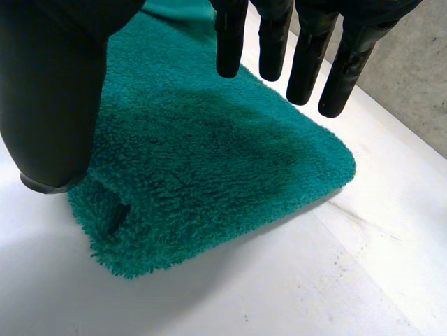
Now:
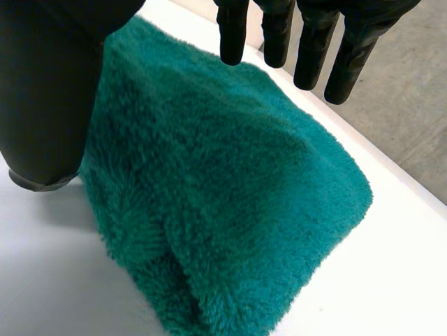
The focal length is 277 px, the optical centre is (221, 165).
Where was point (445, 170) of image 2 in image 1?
[383, 74]
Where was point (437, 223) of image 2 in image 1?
[359, 116]
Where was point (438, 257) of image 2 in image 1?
[340, 134]
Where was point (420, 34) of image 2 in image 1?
out of view
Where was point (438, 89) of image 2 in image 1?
out of view
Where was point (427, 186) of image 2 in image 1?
[368, 92]
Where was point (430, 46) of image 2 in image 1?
out of view
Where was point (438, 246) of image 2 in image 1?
[346, 128]
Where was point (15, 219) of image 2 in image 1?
out of view
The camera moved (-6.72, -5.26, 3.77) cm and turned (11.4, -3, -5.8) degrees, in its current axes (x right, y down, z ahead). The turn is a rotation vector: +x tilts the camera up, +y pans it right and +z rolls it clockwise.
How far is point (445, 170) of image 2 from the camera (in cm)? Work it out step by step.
Match in image 1: (383, 74)
Lens distortion: small
With the camera's turn undone = (383, 74) rotated by (-11.4, 3, 5.8) degrees = (402, 147)
Shift in x = 402 − 445 = -43 px
Pixels from centre = 402 − 221 = 181 px
Depth = (focal length × move right − pixels from centre × move ahead) / shift = (277 × (-6.72) − 181 × 3.77) / (-43) = (-1861.44 − 682.37) / (-43) = -2543.81 / (-43) = 59.2 cm
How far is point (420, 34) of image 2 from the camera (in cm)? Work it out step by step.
Match in image 1: out of view, so can't triangulate
Depth ≈ 61.9 cm
